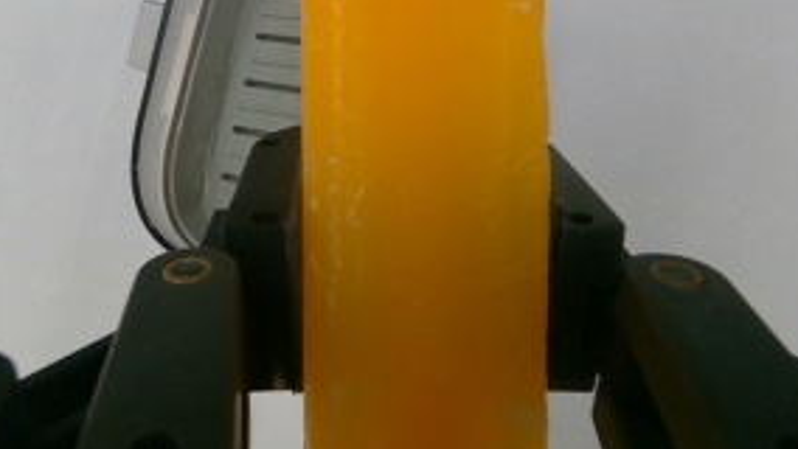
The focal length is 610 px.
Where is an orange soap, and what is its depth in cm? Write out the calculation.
Location: (425, 85)
Edge pixels: (303, 194), (548, 192)
Apparent size = sqrt((548 - 303)^2 + (194 - 192)^2) = 245 px
Actual size: about 3.2 cm
Distance = focal length * actual size / apparent size = 610 * 3.2 / 245 = 8.0 cm
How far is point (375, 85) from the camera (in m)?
0.077
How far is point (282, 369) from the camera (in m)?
0.086
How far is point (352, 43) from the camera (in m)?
0.077
